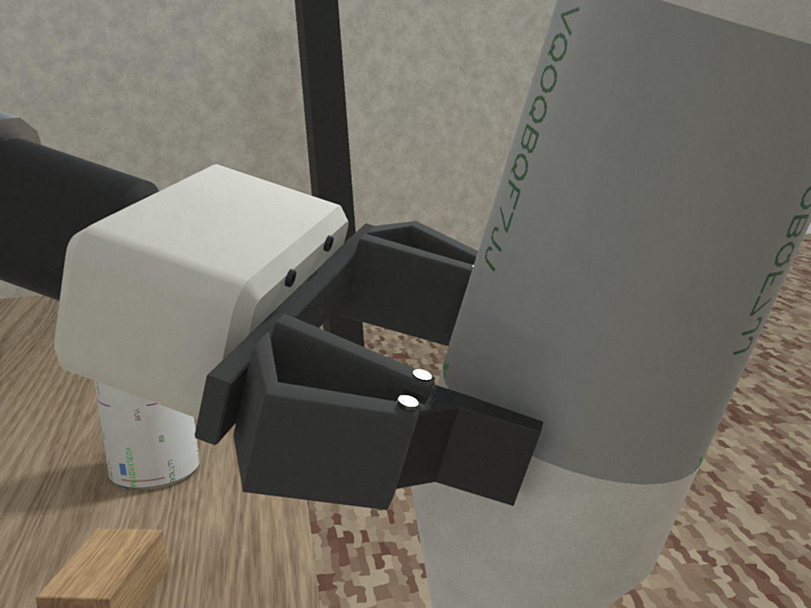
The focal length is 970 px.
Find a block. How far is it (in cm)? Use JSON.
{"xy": [109, 571], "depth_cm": 70.6}
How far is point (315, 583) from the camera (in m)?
0.744
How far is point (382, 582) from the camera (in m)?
2.347
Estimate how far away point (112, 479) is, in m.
0.928
